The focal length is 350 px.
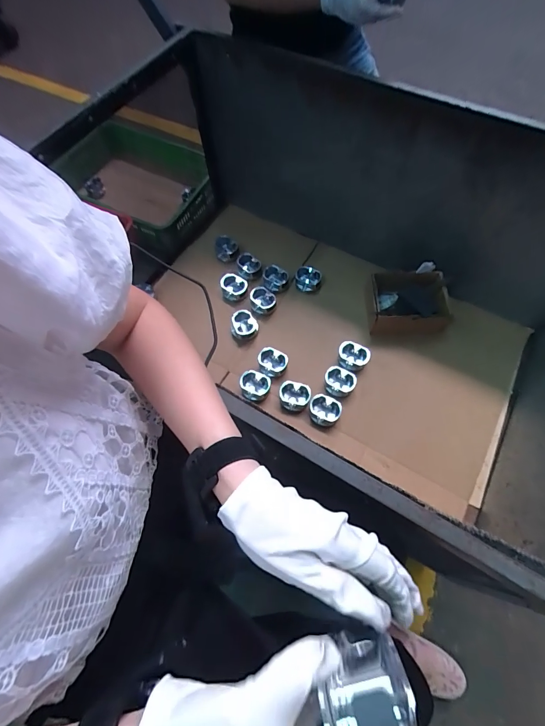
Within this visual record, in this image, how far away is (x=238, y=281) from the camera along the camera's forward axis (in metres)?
1.036

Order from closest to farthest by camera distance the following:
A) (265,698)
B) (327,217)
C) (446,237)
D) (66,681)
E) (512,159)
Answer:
(265,698) → (66,681) → (512,159) → (446,237) → (327,217)

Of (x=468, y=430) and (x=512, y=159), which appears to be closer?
(x=512, y=159)

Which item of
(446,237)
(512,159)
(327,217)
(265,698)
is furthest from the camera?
(327,217)

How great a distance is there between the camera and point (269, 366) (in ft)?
3.052

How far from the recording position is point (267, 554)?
0.244 m

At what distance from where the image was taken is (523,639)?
857 mm

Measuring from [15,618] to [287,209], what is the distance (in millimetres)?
1162

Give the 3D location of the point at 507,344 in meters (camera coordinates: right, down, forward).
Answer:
(0.639, -0.049, 0.956)

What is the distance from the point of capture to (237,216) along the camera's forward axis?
118.9 centimetres

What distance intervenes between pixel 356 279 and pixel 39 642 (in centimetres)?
100.7

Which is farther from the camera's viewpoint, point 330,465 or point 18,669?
point 330,465

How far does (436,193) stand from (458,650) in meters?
1.156

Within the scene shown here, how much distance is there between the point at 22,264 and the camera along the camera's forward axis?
0.174 meters

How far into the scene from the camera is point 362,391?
0.960 m

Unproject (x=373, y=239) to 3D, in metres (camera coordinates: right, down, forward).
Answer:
(0.339, -0.416, 1.179)

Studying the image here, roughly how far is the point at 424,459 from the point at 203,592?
1.954 feet

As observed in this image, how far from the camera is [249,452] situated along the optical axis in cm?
29.6

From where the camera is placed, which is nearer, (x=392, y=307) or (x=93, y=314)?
(x=93, y=314)

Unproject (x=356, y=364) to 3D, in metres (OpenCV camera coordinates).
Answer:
(0.224, 0.004, 0.932)

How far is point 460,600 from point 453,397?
501mm

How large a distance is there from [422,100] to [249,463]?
752mm

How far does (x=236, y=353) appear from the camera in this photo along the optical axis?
98.6cm
